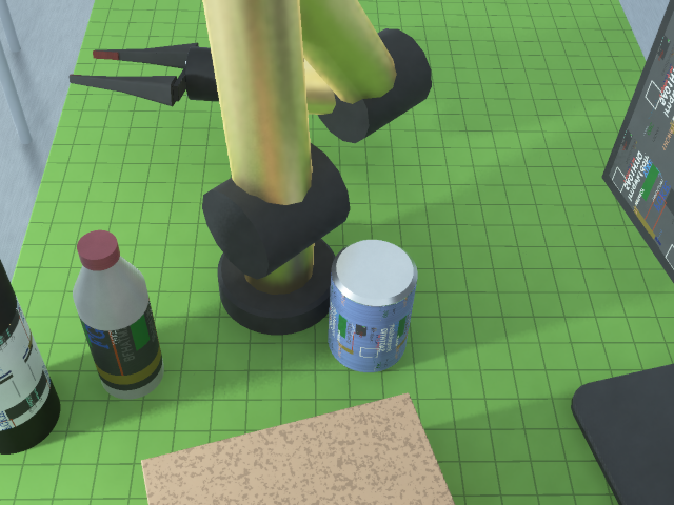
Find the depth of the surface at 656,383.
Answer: 29.8 in
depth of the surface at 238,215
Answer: 27.0 in
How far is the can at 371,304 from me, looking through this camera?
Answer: 26.9 in
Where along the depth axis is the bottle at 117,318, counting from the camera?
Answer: 25.5 in
